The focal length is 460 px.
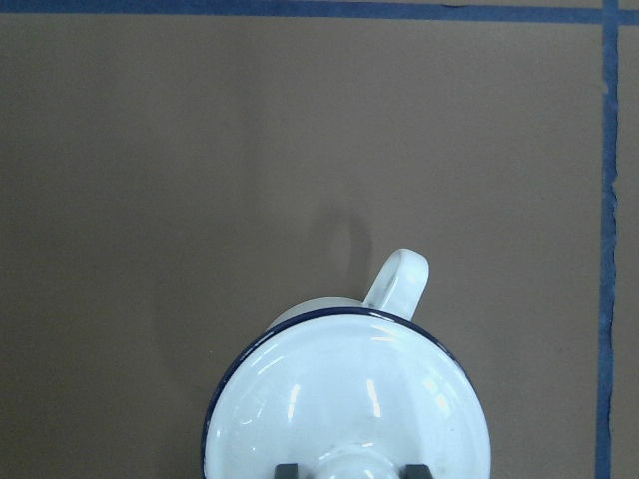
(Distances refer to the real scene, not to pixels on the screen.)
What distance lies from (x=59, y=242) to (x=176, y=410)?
120 mm

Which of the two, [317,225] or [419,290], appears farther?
[317,225]

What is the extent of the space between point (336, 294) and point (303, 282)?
0.021 metres

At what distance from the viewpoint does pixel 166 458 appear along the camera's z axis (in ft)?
0.895

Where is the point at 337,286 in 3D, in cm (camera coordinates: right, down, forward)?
(1.1, 2.7, 27.6)

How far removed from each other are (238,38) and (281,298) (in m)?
0.157

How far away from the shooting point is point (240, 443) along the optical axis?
0.558 ft

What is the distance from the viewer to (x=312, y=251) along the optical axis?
276mm

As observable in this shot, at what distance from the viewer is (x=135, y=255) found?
0.897 feet

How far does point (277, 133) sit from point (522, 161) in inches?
5.82

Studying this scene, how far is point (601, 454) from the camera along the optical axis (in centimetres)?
27.8

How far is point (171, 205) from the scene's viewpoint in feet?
0.900

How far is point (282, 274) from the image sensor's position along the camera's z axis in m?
0.275

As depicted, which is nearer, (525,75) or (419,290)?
(419,290)

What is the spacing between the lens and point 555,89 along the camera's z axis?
0.915ft

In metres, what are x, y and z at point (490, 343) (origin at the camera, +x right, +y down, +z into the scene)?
(0.102, 0.061, 0.277)

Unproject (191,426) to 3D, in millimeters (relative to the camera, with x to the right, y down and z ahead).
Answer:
(-76, 109, 273)

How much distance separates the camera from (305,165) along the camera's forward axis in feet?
0.906

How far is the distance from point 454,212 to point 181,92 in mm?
177

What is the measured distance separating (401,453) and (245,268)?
0.475 ft
